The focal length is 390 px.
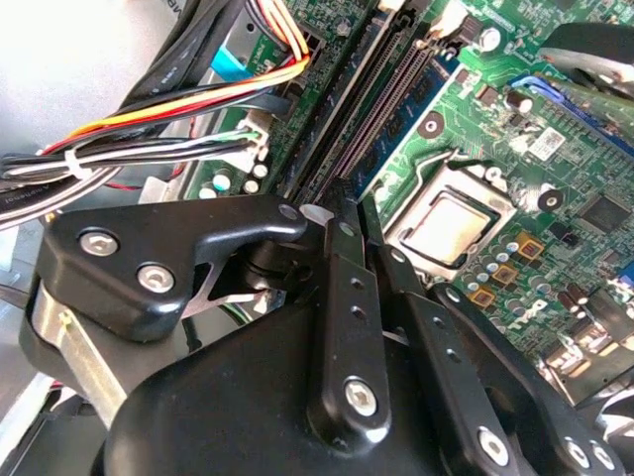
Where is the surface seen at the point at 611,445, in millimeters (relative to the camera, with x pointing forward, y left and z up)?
(187, -143, -102)

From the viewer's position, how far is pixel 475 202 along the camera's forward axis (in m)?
0.19

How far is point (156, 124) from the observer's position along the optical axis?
12.1cm

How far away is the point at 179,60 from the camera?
0.11 metres

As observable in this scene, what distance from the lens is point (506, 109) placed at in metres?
0.17

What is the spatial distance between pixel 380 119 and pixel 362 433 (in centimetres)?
13.1

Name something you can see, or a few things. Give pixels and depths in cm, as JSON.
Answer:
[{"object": "white latch", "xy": [314, 211], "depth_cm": 13.5}]

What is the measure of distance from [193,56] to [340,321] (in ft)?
0.28

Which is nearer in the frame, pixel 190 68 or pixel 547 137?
pixel 190 68

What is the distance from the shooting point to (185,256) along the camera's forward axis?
82 millimetres

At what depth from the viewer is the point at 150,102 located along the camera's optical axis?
0.378 ft

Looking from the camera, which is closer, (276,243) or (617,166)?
(276,243)

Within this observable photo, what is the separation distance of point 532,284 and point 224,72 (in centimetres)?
19.5

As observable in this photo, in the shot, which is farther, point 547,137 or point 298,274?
point 547,137

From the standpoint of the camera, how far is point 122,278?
0.07 metres

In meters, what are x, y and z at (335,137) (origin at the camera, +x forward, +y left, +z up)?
(0.166, -0.008, 0.041)

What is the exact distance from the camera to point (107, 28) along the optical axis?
16.3 centimetres
